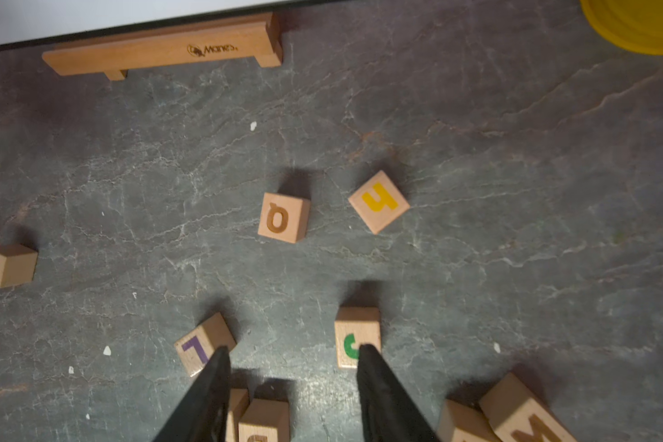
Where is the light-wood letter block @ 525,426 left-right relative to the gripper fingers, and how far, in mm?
Probably 135 mm right.

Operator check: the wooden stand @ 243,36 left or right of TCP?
Going by the photo, left.

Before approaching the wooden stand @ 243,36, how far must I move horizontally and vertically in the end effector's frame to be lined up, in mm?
Go 33 mm left and 86 mm up.

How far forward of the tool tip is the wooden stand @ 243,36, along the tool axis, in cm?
The wooden stand @ 243,36: 15.7 cm.

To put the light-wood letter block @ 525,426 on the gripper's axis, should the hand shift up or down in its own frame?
Move the gripper down.

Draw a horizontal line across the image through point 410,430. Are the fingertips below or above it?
In the image, the fingertips are above point 410,430.

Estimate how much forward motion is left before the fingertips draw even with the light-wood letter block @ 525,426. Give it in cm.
Estimated 3.9 cm.

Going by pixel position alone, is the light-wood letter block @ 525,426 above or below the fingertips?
The light-wood letter block @ 525,426 appears below the fingertips in the camera image.

